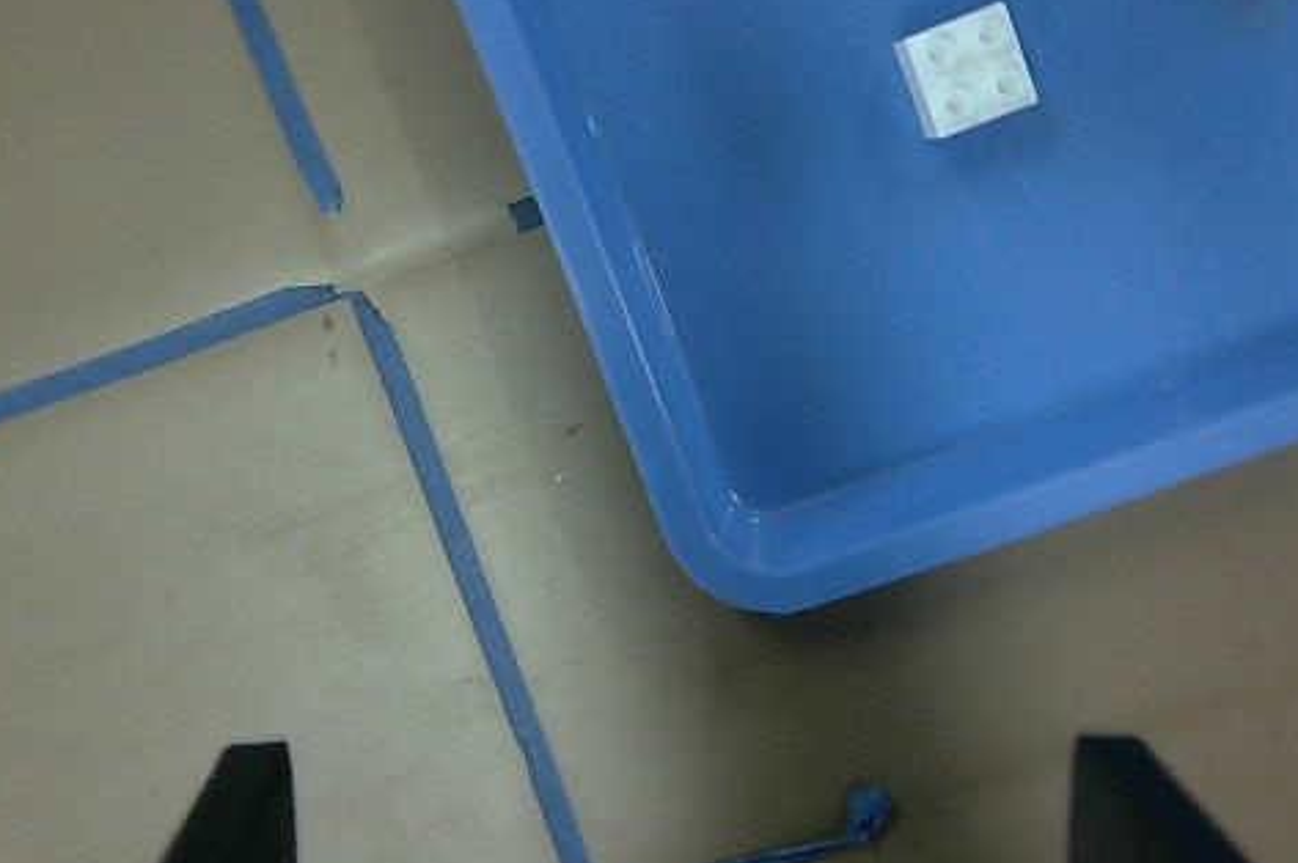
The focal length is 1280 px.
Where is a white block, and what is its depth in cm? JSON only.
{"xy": [963, 70], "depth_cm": 39.1}
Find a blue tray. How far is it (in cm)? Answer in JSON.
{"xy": [892, 347], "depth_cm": 42.1}
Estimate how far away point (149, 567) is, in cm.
44.1
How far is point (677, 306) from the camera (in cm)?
42.2
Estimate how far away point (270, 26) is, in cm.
41.7
